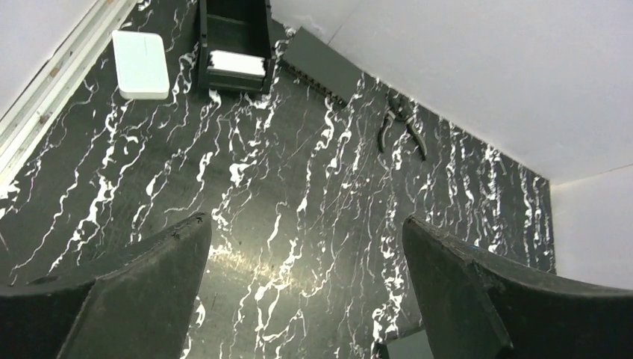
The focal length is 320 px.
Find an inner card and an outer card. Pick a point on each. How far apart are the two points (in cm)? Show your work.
Inner card: at (237, 63), depth ≈ 52.6 cm
Outer card: at (139, 63), depth ≈ 49.3 cm
Gap across the image ≈ 14.4 cm
Depth gap = 52.6 − 49.3 = 3.3 cm
Straight-line distance = √(gap across the image² + depth gap²) = √(14.4² + 3.3²) = 14.8 cm
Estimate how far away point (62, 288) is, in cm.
6.5
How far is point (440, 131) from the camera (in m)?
0.788
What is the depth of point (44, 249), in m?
0.395
